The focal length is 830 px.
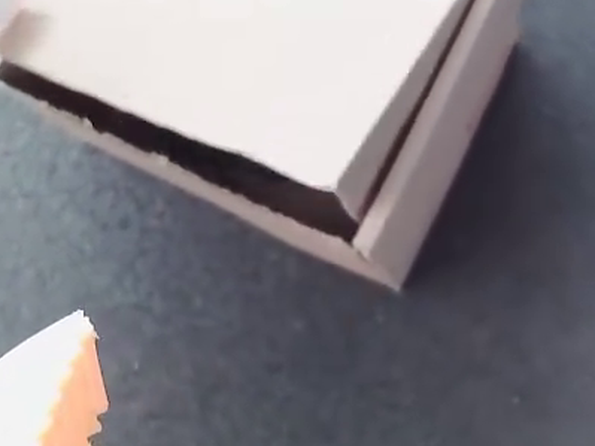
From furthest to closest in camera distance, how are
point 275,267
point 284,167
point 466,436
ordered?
1. point 275,267
2. point 466,436
3. point 284,167

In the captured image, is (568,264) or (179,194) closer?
(568,264)

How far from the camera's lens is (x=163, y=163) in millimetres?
309

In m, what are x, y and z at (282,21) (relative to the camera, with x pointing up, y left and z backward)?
(0.067, 0.005, -0.270)

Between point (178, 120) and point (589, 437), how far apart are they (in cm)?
20.2

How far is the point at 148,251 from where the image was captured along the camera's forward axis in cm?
36.8

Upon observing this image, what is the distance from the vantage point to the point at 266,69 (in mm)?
265

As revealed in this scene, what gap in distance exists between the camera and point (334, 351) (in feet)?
1.11

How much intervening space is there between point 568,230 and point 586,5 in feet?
0.35

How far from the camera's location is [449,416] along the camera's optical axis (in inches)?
12.64

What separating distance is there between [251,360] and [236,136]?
0.12 meters

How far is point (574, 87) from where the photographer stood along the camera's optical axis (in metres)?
0.34

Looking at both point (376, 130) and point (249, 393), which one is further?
point (249, 393)

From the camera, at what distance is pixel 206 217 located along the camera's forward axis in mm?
364

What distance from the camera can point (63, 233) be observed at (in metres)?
0.38

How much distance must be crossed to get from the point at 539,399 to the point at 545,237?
0.07 m

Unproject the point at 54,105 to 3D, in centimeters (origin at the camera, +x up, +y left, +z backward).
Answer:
(4.9, 10.3, -32.9)

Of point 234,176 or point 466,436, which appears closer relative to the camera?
point 466,436

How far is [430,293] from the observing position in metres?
0.33

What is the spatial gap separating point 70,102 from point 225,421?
0.506 feet

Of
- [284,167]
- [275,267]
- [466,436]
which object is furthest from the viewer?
[275,267]

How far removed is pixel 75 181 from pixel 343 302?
0.14 m

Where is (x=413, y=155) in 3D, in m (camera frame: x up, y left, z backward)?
(0.021, -0.037, -0.258)
